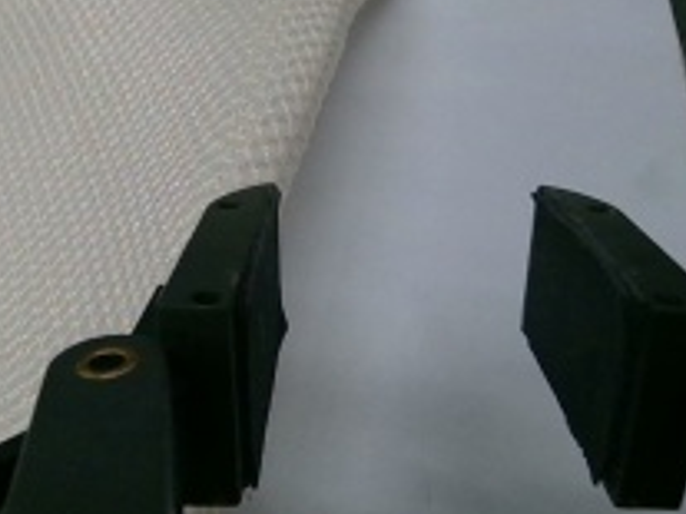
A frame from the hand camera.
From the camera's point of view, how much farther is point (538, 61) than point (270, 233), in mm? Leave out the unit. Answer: 111
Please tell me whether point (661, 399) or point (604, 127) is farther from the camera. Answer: point (604, 127)
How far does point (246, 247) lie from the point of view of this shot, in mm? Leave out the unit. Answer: 85
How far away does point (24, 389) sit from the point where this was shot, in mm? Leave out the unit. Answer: 148
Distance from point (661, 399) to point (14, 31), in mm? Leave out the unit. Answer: 202
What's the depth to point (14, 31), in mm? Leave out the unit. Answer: 207
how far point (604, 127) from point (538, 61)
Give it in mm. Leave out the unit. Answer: 33
